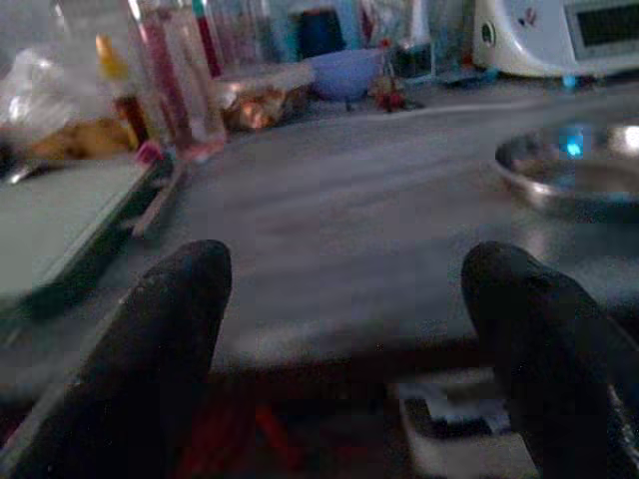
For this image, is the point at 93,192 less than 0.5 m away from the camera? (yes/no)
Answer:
yes
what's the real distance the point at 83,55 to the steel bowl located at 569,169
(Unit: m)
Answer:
Roughly 0.526 m in a straight line.
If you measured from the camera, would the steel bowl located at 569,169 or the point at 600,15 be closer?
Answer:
Looks like the steel bowl located at 569,169.
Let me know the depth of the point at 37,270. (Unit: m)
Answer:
About 0.269 m.
